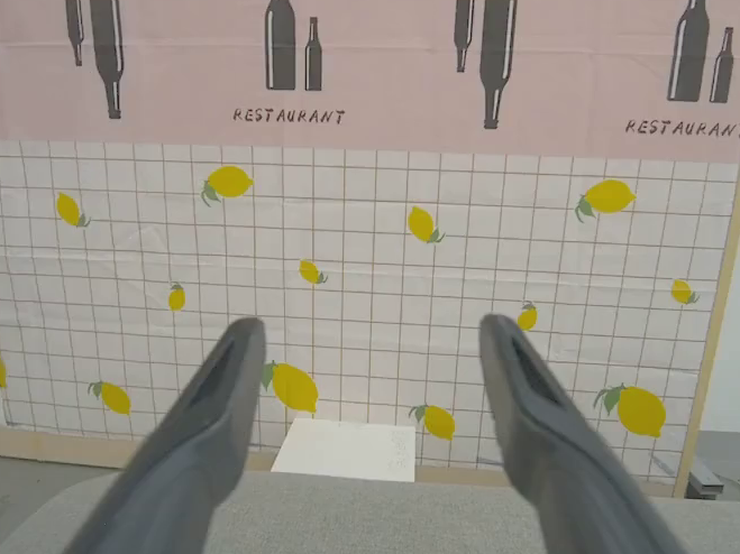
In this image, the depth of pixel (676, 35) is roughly 0.810 m.
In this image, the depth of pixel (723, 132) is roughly 0.832 m.
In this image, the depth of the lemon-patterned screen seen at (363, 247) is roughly 0.912 m.
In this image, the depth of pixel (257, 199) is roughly 0.905 m.
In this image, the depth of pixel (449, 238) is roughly 0.899 m.
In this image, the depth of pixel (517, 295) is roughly 0.912 m.
